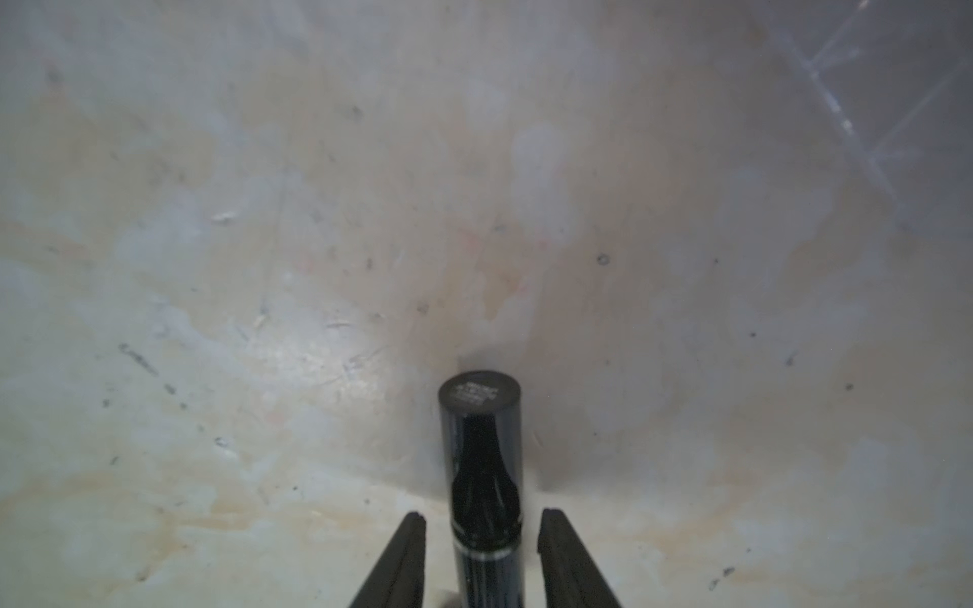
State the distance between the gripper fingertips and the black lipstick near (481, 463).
0.027 meters
